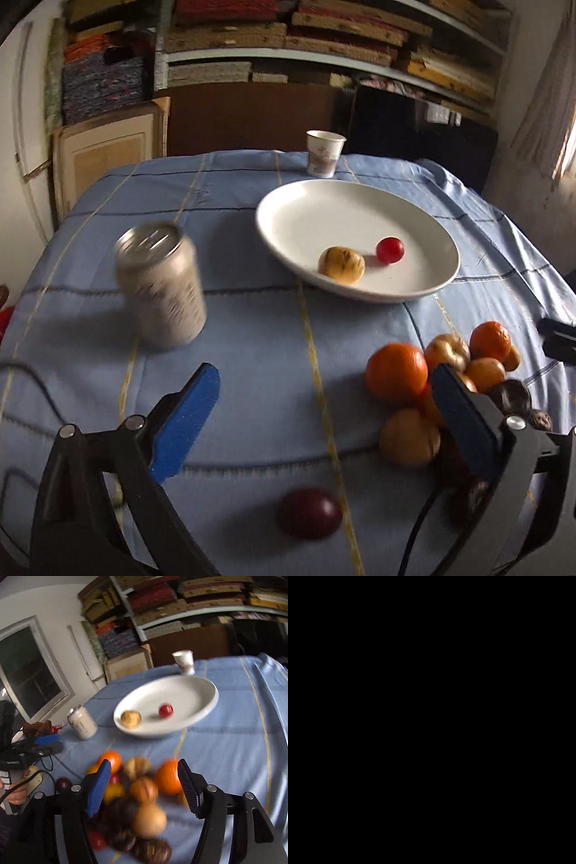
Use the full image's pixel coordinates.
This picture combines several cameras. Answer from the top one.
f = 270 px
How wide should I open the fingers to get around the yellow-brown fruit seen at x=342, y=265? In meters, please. 0.043m wide.
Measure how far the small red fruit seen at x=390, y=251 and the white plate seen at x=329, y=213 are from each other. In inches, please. Around 5.0in.
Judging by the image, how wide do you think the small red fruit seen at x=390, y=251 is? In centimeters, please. 3.4cm
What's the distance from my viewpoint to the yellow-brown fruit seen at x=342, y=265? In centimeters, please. 24.2cm from the camera.
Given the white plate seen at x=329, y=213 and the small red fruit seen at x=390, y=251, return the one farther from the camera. The white plate is the farther one.
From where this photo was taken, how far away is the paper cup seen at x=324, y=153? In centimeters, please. Maybe 45.9cm.
